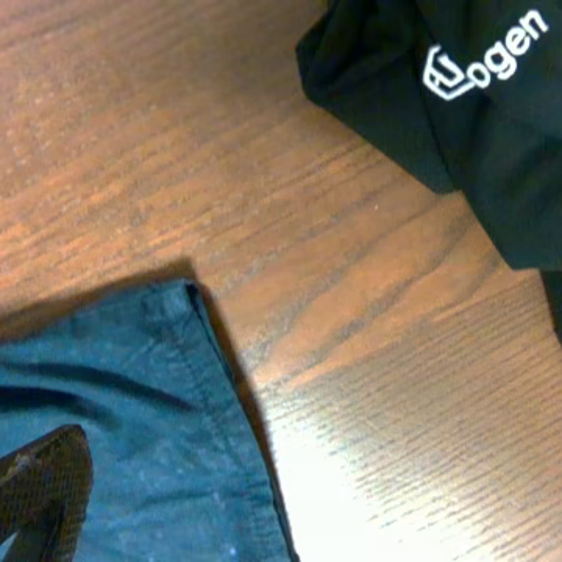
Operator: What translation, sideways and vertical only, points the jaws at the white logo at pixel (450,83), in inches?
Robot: You'd go 1.8 in right and 2.3 in up.
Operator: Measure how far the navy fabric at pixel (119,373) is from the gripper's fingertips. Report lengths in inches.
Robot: Estimated at 6.6 in.
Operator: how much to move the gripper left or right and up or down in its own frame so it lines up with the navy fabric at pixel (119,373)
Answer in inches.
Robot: Move the gripper 3.9 in left and 2.5 in down.
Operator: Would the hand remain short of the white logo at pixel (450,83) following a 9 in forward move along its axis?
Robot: no
